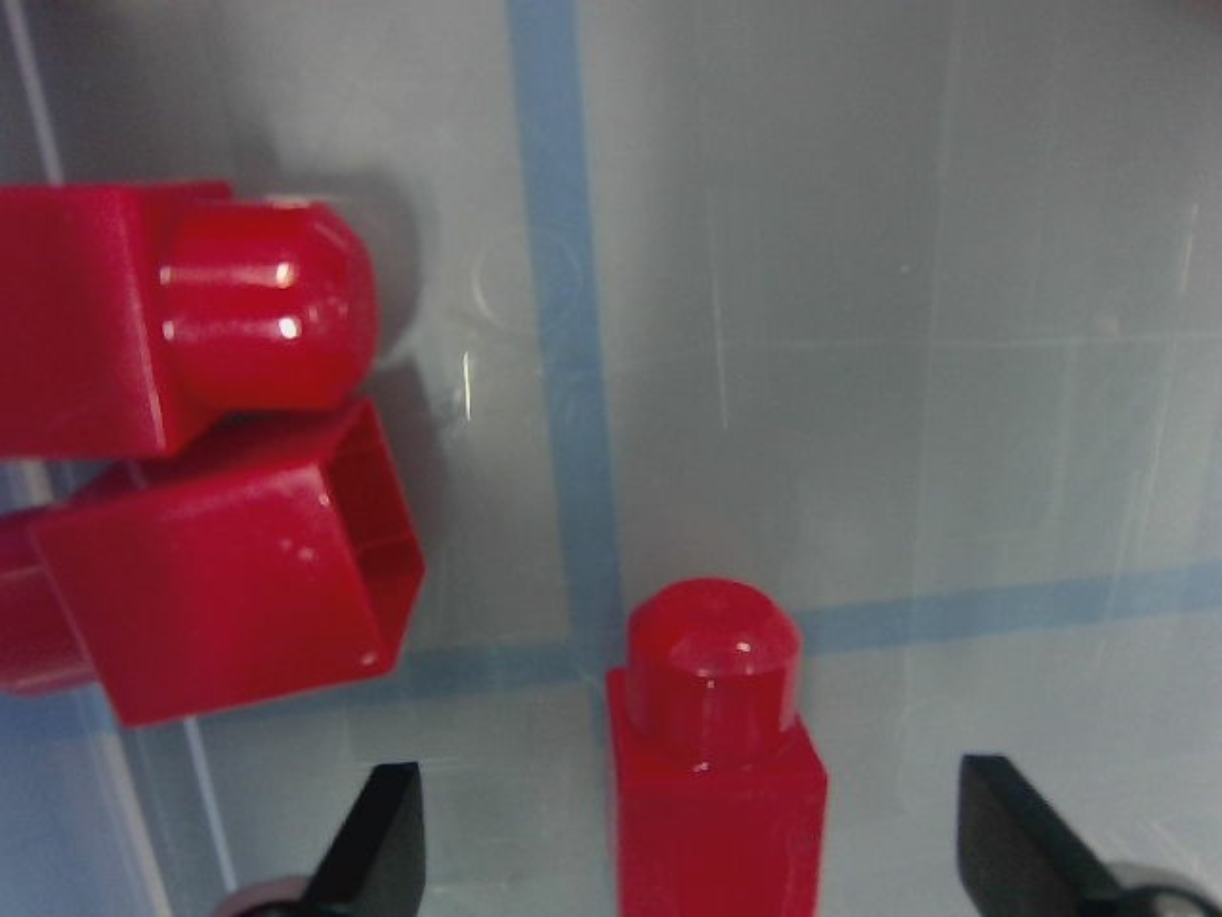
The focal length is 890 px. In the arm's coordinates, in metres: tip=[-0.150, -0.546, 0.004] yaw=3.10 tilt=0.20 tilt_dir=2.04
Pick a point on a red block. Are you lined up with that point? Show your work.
Red block: pixel (718, 755)
Going straight down, the gripper lands at: (684, 779)
Gap right in the image: about 0.001 m
Gap up in the image: about 0.021 m
Image right, in the arm's axes = (cos(yaw), sin(yaw)) = (cos(3.10), sin(3.10)) = (-0.999, 0.042)
Image up, in the arm's axes = (-sin(yaw), cos(yaw)) = (-0.042, -0.999)
Move = gap right * image right + gap up * image up = 0.001 * (-0.999, 0.042) + 0.021 * (-0.042, -0.999) = (-0.002, -0.021) m
Target = tip + move = (-0.150, -0.546) + (-0.002, -0.021) = (-0.152, -0.567) m
Distance to move = sqrt((-0.002)^2 + (-0.021)^2) = 0.021 m
Lined up (within 0.02 m)? 0.021 >= 0.02, so no
